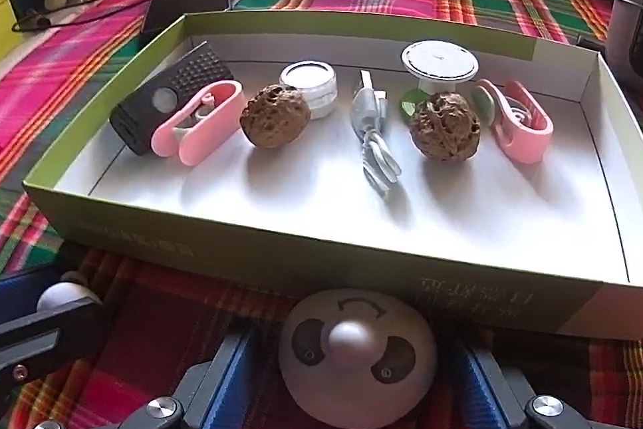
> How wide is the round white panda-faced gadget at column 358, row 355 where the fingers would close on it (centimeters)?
4.4
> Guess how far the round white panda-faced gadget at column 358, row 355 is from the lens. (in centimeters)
10.0
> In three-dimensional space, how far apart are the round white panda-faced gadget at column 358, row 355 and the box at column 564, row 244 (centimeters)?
9.7
